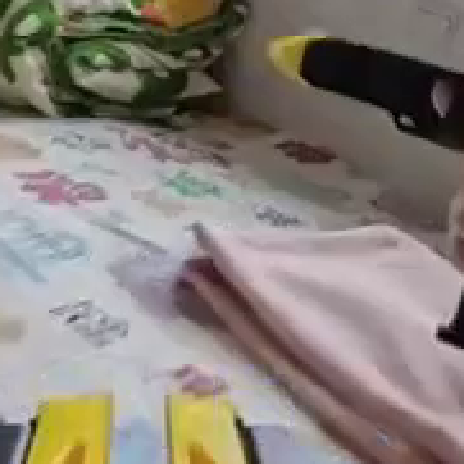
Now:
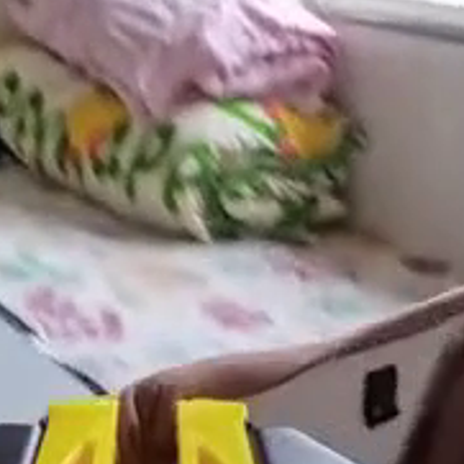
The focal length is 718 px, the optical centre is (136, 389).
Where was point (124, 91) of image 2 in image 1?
out of view
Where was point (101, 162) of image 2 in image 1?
out of view
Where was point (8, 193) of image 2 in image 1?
out of view
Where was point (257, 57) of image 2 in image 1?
out of view
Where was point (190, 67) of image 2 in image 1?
out of view
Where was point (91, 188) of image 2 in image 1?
out of view
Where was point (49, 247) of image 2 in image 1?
out of view
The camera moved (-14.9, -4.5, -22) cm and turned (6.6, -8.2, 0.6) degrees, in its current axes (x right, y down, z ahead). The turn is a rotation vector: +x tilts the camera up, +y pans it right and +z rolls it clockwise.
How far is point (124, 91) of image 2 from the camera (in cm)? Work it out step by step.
In image 1: out of view, so can't triangulate
Depth by eye ≈ 176.4 cm
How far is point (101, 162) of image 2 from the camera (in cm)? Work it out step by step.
In image 1: out of view, so can't triangulate
Depth by eye ≈ 179.9 cm
